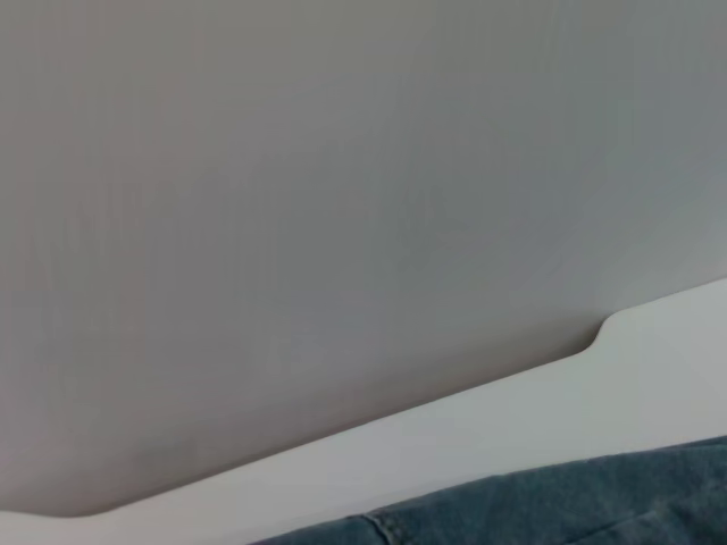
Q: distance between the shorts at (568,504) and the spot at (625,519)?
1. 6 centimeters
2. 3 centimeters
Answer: 2
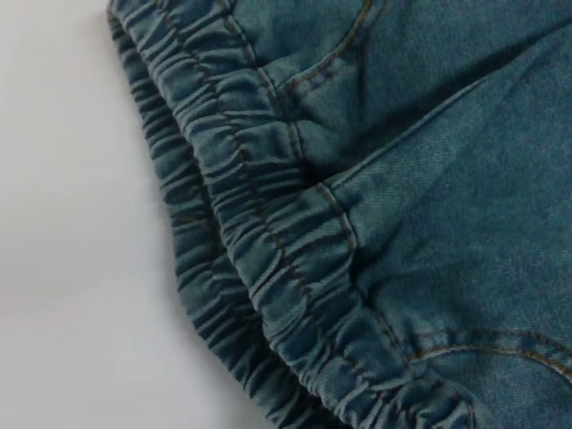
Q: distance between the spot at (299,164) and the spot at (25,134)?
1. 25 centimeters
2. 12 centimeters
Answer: 2
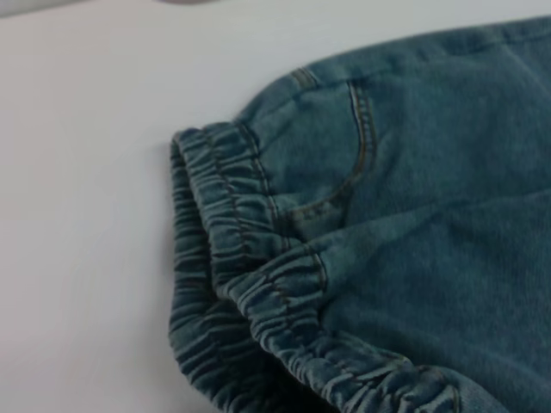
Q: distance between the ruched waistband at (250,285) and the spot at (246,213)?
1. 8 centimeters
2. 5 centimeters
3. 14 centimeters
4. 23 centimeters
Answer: 2
